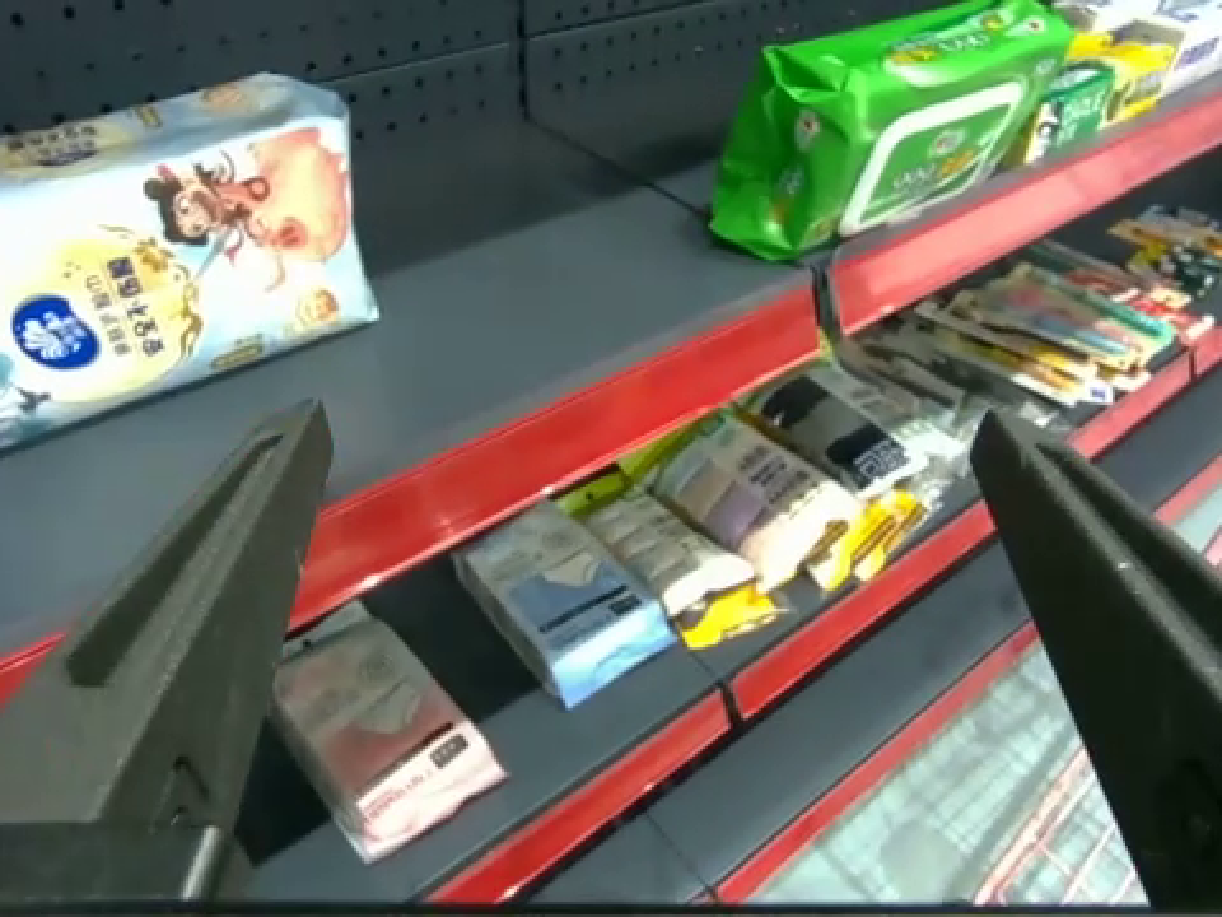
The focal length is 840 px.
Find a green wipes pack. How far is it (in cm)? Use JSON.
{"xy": [887, 115], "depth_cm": 41.0}
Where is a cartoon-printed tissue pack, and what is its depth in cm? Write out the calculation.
Position in the image: (62, 243)
Endpoints: (34, 131), (88, 419)
Apparent span = sqrt((88 - 34)**2 + (419 - 131)**2) = 293 px
Physical span ~ 12.2 cm
Distance from the camera = focal length * physical span / apparent span = 840 * 12.2 / 293 = 35.0 cm
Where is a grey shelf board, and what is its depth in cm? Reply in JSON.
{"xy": [520, 304], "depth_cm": 44.5}
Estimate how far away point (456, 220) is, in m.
0.526
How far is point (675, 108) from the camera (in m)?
0.667
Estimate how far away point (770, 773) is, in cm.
107.3
